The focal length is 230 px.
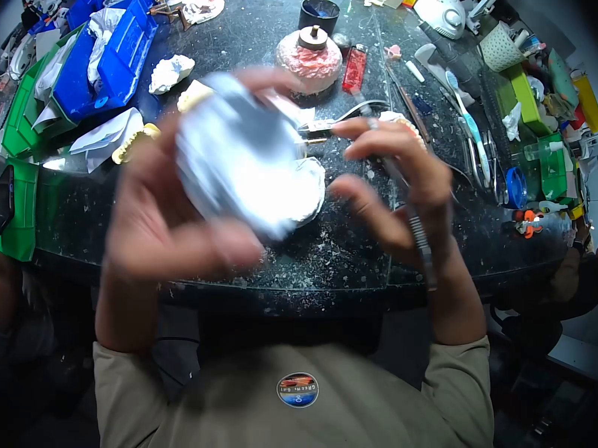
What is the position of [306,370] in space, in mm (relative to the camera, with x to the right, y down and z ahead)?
(11, 184, 246)

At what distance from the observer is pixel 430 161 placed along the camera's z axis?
124mm

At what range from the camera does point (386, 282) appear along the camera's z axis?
0.844 feet

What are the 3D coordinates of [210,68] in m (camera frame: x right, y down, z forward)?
(-0.110, -0.196, 0.224)

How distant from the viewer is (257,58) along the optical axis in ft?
0.752

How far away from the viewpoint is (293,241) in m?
0.240

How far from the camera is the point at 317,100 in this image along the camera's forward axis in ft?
0.794

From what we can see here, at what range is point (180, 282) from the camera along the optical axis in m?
0.230

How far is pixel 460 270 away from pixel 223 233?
0.213 m

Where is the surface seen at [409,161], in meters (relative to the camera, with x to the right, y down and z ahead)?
(0.067, -0.037, 0.124)

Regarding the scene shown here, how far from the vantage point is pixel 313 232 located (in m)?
0.242

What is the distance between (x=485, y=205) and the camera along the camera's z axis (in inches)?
10.93

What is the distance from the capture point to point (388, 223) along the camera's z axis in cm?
15.2
